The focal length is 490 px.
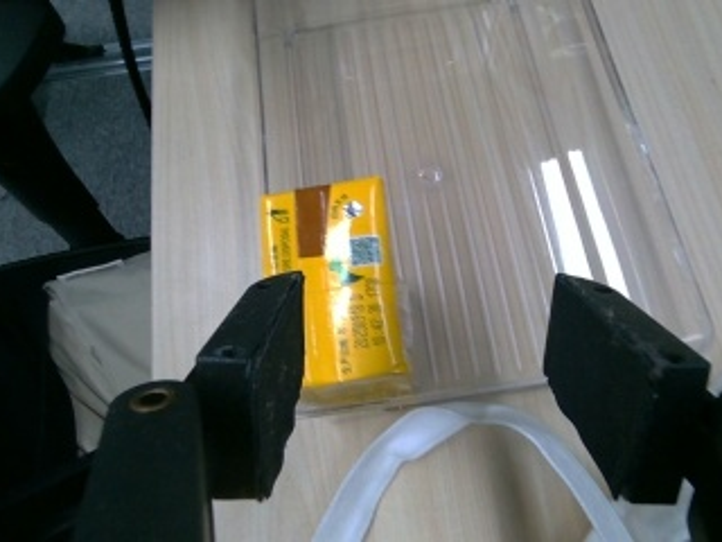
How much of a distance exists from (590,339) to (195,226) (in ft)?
0.812

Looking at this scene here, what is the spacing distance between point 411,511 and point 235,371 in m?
0.192

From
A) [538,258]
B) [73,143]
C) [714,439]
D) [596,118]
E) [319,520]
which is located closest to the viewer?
[714,439]

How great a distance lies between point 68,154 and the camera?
1083 mm

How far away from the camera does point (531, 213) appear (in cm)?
26.7

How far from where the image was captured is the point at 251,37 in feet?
1.089

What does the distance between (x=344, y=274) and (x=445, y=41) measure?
23.2 cm

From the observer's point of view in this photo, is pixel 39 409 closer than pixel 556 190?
No

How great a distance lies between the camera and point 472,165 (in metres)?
0.281

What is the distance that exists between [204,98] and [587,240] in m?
0.249

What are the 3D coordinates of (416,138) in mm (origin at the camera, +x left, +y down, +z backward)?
(-33, -79, -291)

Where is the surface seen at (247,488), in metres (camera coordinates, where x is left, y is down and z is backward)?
(0.016, 0.032, -0.072)

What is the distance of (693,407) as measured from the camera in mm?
65

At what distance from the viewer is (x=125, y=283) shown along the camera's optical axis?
38.1 cm

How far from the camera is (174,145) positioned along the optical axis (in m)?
0.309

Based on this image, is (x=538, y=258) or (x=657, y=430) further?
(x=538, y=258)

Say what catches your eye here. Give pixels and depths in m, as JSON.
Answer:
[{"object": "tray", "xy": [533, 136], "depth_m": 0.283}, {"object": "carton", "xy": [346, 283], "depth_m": 0.145}]

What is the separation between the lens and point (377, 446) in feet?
0.726
